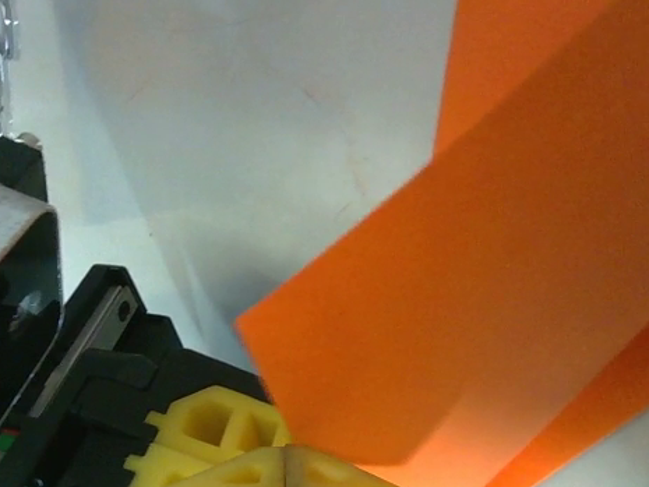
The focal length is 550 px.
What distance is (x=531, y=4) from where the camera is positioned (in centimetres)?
8.8

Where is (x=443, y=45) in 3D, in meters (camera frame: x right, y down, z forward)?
(0.021, -0.036, 0.103)

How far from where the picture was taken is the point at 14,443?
4.42 inches

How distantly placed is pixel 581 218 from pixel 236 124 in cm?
10.3

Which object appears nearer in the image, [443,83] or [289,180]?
[443,83]

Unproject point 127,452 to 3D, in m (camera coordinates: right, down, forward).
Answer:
(-0.044, 0.046, 0.115)

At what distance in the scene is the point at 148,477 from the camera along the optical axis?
0.109 meters

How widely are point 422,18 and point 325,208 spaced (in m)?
0.048

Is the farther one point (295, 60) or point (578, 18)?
point (295, 60)

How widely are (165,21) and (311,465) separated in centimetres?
15.5

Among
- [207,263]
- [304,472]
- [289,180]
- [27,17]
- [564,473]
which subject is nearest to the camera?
[304,472]

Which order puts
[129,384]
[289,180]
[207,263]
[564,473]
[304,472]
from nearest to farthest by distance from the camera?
[304,472]
[564,473]
[129,384]
[289,180]
[207,263]

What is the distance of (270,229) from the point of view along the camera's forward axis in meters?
0.157

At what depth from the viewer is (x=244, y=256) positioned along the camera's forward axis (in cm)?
17.0

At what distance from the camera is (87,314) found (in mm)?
147

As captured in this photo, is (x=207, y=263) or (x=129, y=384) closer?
(x=129, y=384)

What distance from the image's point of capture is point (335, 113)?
0.128 metres

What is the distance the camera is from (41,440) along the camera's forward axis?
0.112 metres

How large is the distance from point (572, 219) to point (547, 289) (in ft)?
0.039

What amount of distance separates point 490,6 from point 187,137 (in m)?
0.117

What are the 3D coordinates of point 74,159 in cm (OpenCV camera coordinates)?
(-13.5, -4.5, 28.9)

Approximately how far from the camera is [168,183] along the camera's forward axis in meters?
0.203
